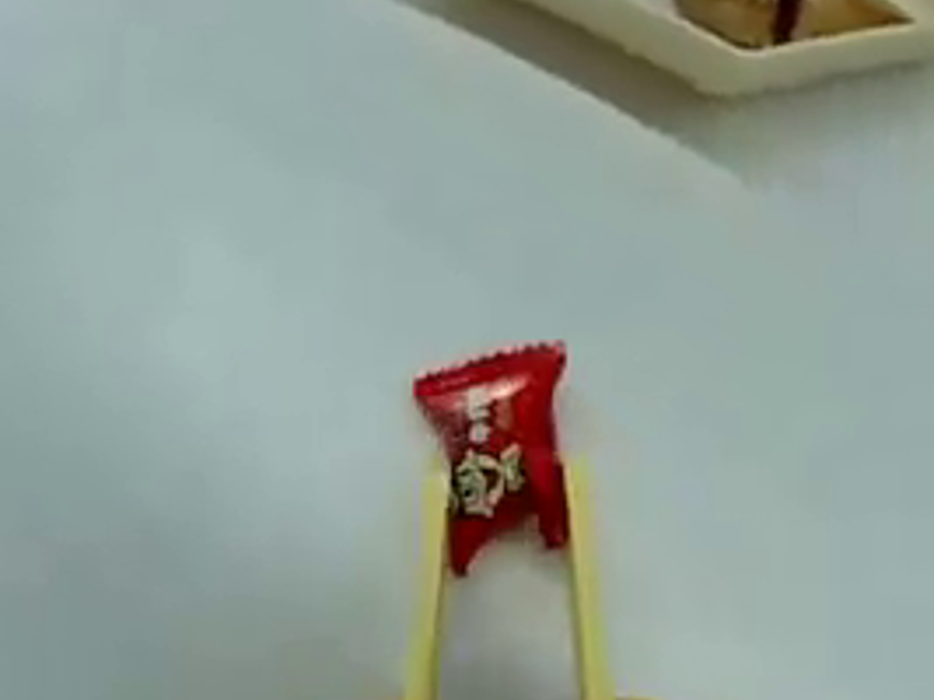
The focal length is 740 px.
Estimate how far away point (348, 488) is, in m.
0.145
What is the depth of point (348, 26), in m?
0.203
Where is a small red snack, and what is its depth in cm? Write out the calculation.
Location: (491, 411)
Endpoints: (486, 359), (521, 523)
Size in pixels = √((521 − 486)² + (523 − 359)²) = 168 px
Real size ≈ 3.3 cm
Depth = focal length × real size / size in pixels = 740 × 3.3 / 168 = 14.5 cm
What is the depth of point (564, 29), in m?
0.201
